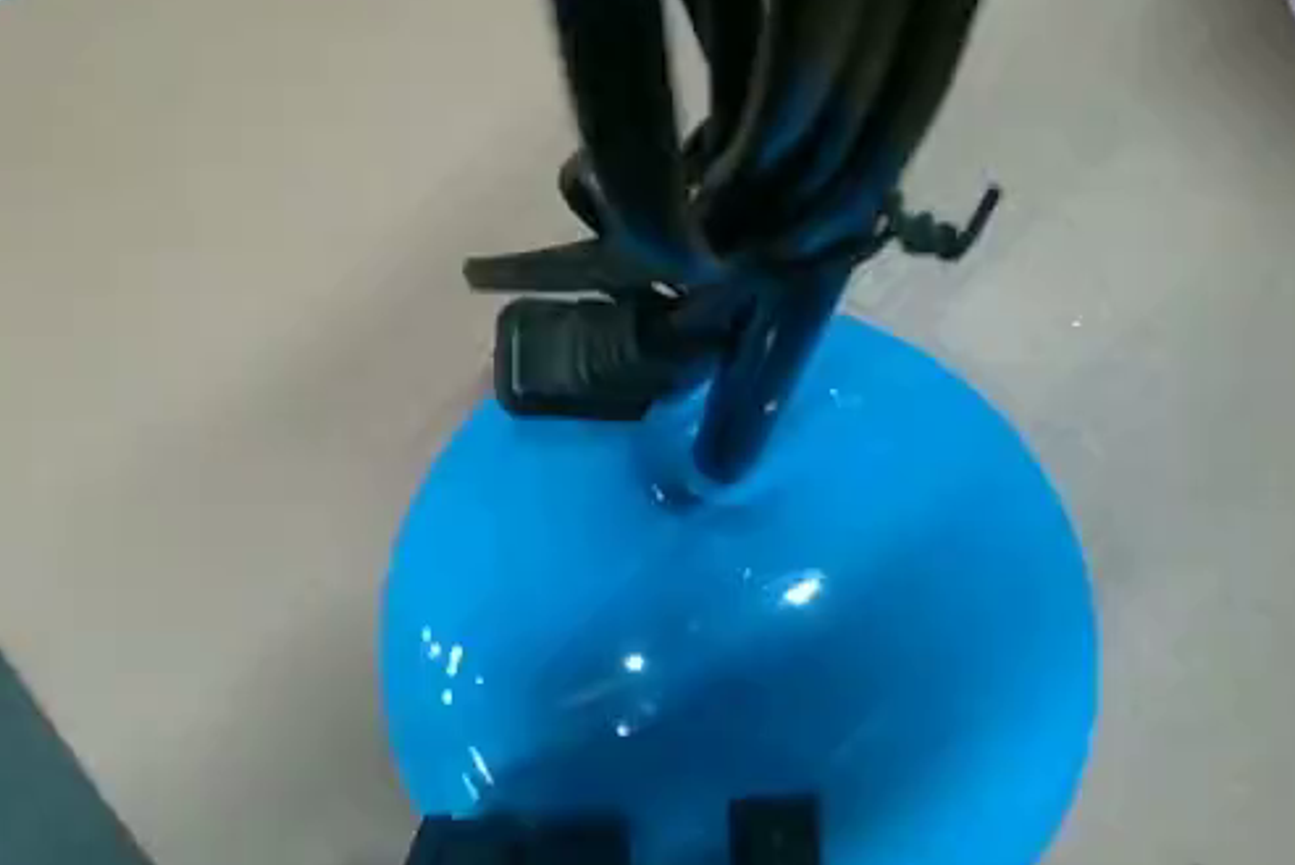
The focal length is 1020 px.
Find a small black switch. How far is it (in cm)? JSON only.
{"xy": [781, 847], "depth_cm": 16.6}
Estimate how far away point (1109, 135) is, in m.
0.217
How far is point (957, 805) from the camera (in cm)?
19.0
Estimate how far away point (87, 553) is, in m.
0.215
